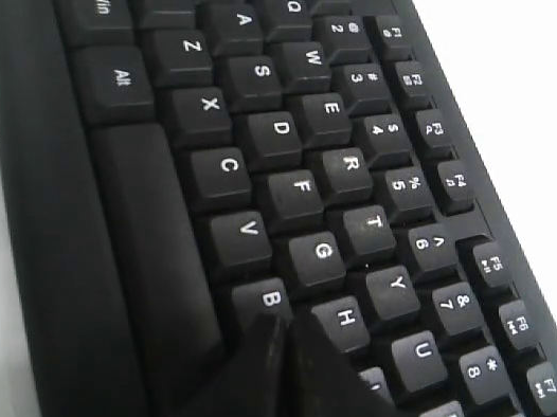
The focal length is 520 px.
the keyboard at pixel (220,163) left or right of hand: left
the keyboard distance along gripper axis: 3.6 cm
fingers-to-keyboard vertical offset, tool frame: up by 4.2 cm
